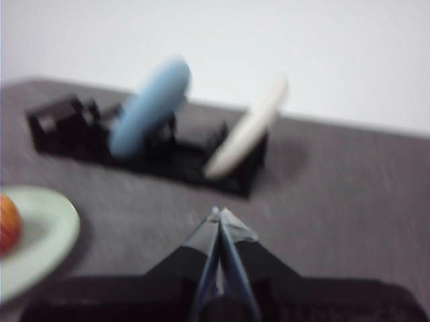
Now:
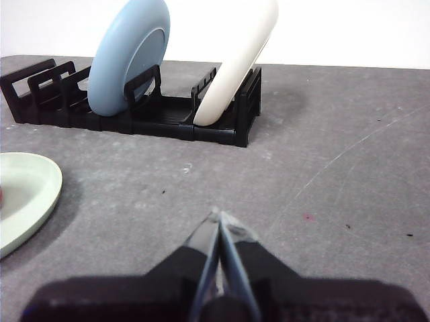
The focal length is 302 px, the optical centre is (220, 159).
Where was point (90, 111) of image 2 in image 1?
[107, 151]
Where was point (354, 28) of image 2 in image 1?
[356, 90]
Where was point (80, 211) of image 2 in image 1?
[90, 252]
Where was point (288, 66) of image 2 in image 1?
[293, 118]
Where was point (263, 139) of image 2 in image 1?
[264, 192]
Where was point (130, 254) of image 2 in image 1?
hidden
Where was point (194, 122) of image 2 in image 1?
[202, 172]
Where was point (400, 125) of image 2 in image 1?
[393, 189]
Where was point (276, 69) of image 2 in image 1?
[281, 123]
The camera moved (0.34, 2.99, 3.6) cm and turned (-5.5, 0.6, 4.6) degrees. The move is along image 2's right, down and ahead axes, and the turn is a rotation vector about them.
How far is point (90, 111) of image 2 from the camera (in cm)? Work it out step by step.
Same point in image 1: (107, 151)
Lens distortion: small
Corrected for the turn = (107, 151) rotated by (5.5, -0.6, -4.6) degrees = (101, 131)
Shift in y = 131 - 111 = 20 px
Pixels from centre = 131 - 159 = -28 px
Depth = (focal length · move down - pixels from centre · move ahead) / shift = (302 · 2.99 - (-28) · 3.6) / 20 = (902.98 - (-100.8)) / 20 = 1003.78 / 20 = 50.2 cm
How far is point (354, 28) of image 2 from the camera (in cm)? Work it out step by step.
Same point in image 1: (356, 90)
Lens distortion: small
Corrected for the turn = (356, 90) rotated by (5.5, -0.6, -4.6) degrees = (349, 48)
Shift in y = 48 - 28 = 20 px
Pixels from centre = 48 - 159 = -111 px
Depth = (focal length · move down - pixels from centre · move ahead) / shift = (302 · 2.99 - (-111) · 3.6) / 20 = (902.98 - (-399.6)) / 20 = 1302.58 / 20 = 65.1 cm
